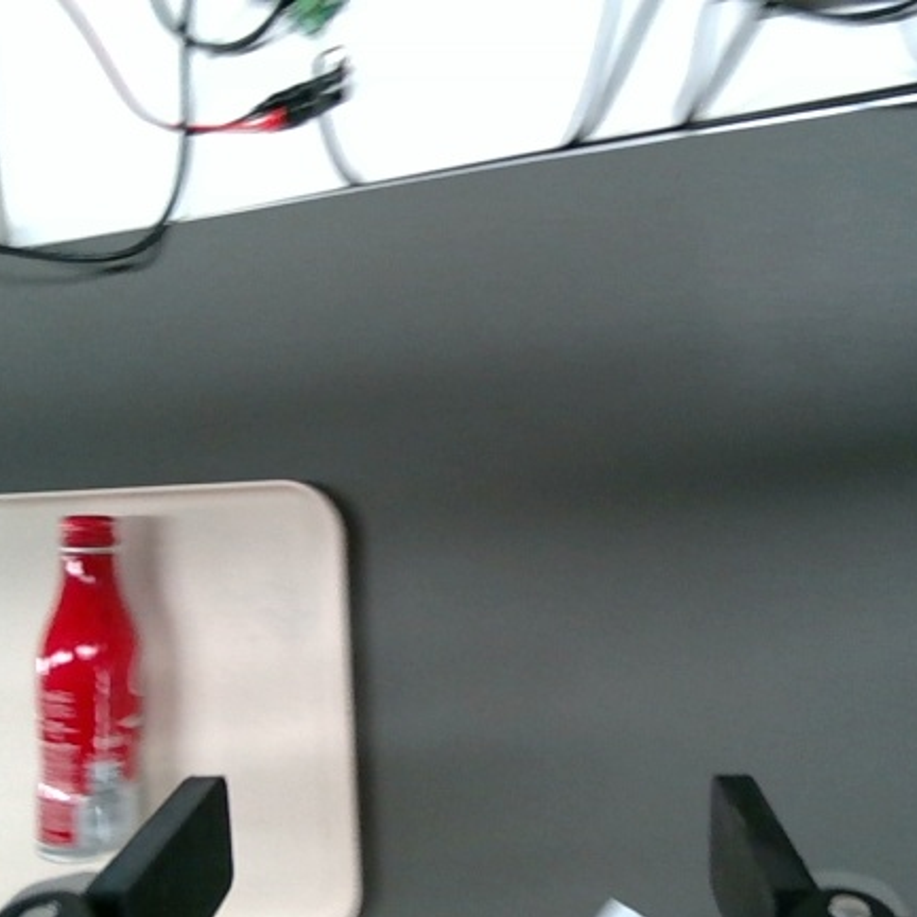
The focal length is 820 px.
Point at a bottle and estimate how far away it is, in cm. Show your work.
Pixel: (85, 663)
Endpoints: (89, 516), (89, 856)
Apparent size = 856 − 516 = 340 px
Real size ≈ 19.0 cm
Depth = focal length × real size ÷ apparent size = 820 × 19.0 ÷ 340 = 45.8 cm
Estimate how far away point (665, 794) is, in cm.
45.6
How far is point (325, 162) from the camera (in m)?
0.481
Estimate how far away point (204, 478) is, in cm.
48.4
